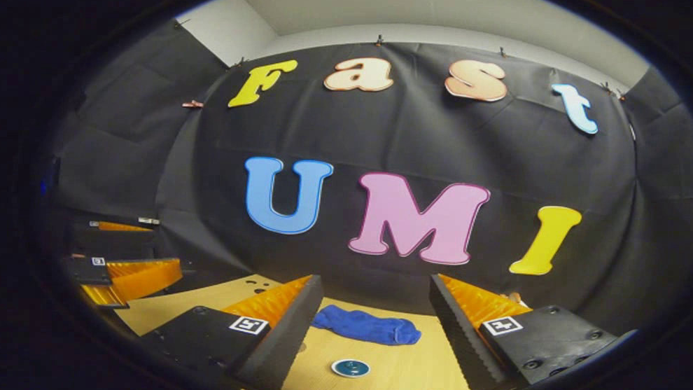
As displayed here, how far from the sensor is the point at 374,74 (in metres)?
0.564

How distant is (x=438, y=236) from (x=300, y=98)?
2.149 feet

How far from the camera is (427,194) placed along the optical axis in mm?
538

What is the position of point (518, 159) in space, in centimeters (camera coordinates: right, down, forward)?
(48.5, -12.9, 44.8)

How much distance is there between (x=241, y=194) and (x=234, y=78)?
57.6 cm

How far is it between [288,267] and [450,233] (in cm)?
56.2

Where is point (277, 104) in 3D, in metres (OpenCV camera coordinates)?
(-0.258, -0.365, 0.656)

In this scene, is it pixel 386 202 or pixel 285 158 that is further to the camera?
pixel 285 158

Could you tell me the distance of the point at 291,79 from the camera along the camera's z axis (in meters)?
0.643

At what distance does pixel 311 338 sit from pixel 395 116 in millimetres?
783

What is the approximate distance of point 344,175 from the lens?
0.597m

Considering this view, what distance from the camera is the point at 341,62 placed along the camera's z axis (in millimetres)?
594

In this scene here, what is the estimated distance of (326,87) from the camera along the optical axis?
1.974 ft

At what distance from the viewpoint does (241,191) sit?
73.1 cm

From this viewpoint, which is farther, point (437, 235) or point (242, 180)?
point (242, 180)

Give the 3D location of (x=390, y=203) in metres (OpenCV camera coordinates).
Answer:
(0.118, 0.025, 0.563)

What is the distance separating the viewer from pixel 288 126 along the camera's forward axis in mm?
645

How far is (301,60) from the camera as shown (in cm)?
63.8

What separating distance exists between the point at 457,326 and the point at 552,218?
0.694 metres

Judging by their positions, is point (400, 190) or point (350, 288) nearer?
point (400, 190)

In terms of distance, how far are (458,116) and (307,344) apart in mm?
870
